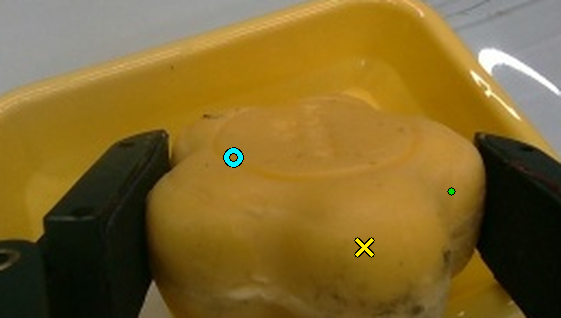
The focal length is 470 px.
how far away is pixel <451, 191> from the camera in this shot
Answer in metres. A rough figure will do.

0.08 metres

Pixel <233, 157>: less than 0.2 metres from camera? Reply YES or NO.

YES

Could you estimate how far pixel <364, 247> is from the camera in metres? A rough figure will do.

0.07 metres

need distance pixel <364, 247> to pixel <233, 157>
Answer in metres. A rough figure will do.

0.03 metres

